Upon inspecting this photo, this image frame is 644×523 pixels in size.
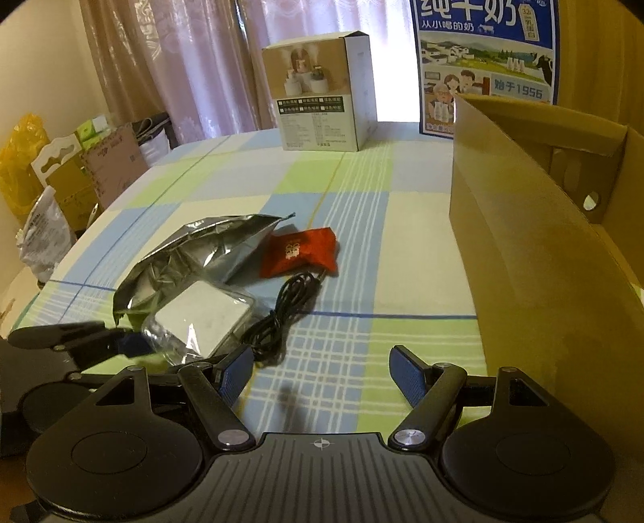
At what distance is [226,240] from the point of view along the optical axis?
0.23 metres

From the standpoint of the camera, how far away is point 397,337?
0.20 m

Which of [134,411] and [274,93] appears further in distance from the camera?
[274,93]

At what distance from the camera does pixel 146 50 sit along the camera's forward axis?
3.266 ft

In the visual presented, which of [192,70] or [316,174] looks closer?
[316,174]

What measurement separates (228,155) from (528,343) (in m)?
0.52

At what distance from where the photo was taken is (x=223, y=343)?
184 mm

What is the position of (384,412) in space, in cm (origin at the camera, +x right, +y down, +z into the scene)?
(3.7, 7.7, 16.0)

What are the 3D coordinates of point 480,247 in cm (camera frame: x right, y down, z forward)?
(10.4, -2.1, 17.6)

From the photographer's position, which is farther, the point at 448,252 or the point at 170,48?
the point at 170,48

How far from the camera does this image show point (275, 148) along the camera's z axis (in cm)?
46.7

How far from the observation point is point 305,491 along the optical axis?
41 mm

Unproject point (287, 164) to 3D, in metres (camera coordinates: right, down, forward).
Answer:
(-0.048, -0.166, 0.412)

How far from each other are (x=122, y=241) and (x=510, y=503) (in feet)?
1.47

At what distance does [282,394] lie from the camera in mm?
178

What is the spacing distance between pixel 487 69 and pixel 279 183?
0.34 meters

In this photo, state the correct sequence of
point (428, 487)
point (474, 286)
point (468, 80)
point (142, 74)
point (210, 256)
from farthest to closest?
1. point (142, 74)
2. point (468, 80)
3. point (210, 256)
4. point (474, 286)
5. point (428, 487)

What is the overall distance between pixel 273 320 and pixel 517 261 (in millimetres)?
158

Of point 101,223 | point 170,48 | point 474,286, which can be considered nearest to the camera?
point 474,286

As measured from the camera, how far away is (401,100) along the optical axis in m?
1.09

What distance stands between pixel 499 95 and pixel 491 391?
0.43 m

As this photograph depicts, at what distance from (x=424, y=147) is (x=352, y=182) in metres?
0.15

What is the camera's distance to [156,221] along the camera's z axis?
36.6 cm
